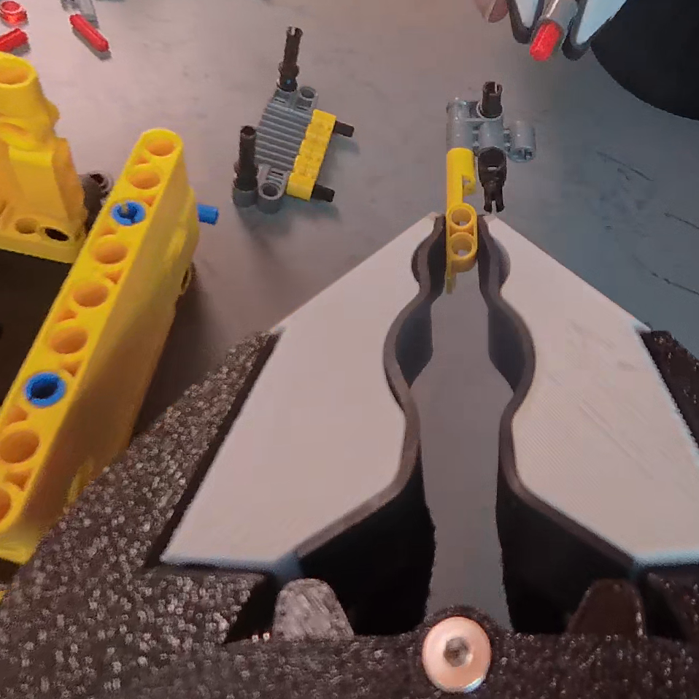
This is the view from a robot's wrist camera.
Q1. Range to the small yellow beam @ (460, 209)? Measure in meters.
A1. Around 0.137m.

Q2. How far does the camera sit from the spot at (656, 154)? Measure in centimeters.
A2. 24.8cm or so.

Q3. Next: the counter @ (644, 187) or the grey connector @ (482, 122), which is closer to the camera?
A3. It's the grey connector.

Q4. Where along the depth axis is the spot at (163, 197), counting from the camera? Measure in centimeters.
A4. Its depth is about 11.4cm.

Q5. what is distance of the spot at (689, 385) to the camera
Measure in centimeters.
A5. 7.9cm, roughly.

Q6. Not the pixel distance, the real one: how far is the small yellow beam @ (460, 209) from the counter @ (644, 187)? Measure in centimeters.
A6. Around 15.2cm, point to point.

